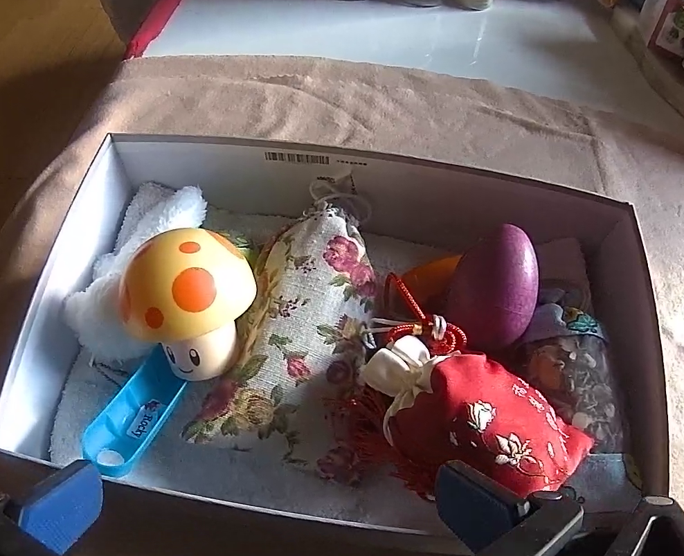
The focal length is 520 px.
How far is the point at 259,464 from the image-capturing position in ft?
0.85

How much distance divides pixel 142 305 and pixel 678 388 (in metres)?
0.41

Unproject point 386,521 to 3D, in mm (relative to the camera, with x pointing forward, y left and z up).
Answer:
(259, -27, -132)

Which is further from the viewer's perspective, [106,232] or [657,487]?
[106,232]

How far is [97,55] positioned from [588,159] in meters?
1.09

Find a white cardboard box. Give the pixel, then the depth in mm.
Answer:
(649,296), 258 mm

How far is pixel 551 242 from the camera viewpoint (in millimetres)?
332

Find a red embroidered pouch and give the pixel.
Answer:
(490, 420)

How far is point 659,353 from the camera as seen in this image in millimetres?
238

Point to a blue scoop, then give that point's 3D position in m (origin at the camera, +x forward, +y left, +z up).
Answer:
(134, 420), at (0.232, 0.102, -0.070)

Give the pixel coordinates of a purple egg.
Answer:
[493, 285]

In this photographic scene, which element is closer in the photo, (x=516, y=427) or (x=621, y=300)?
(x=516, y=427)

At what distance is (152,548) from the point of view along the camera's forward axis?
0.859 ft

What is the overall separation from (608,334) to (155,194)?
30.9 cm

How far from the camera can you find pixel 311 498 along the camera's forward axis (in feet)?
0.86

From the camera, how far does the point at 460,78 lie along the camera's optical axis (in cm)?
53.4

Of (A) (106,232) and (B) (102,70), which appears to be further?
(B) (102,70)

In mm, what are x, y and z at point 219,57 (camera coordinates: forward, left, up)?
(534, 130, 253)

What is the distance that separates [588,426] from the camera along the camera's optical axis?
227 mm

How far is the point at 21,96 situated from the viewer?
0.98 meters

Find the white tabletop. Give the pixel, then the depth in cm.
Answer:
(352,26), 58.2 cm

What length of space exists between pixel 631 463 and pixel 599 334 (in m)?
0.07

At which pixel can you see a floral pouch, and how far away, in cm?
(302, 317), 25.3 cm
